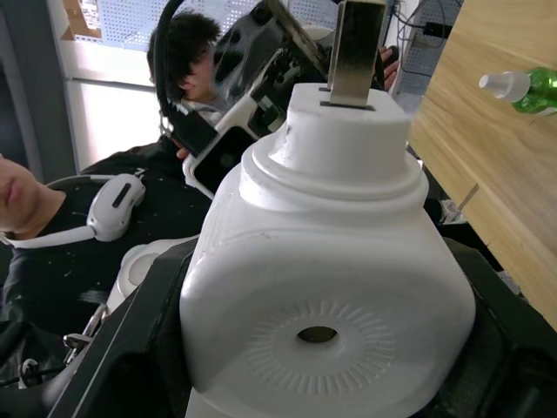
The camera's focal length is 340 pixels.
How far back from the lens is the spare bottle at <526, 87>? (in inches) 13.3 in.
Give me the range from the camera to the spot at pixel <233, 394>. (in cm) 7.4 cm.
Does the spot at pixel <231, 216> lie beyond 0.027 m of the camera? Yes.
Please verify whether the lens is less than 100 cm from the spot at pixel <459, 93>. Yes.
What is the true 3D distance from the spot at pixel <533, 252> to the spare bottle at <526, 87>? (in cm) 17.1 cm.
